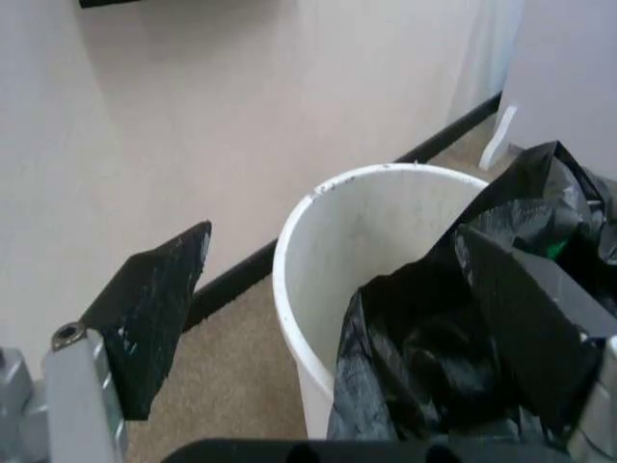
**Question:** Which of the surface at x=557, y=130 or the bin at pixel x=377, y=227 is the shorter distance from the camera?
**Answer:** the bin at pixel x=377, y=227

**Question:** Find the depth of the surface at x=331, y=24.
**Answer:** 0.524 m

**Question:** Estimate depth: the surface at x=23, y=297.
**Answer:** 0.369 m

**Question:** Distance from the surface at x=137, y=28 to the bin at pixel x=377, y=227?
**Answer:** 0.333 m

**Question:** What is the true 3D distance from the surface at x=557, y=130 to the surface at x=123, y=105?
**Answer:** 1.024 m

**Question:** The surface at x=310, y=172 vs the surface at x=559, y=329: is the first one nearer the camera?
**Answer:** nope

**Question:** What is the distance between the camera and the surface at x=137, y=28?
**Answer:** 0.364 m

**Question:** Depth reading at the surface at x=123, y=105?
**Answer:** 0.376 m

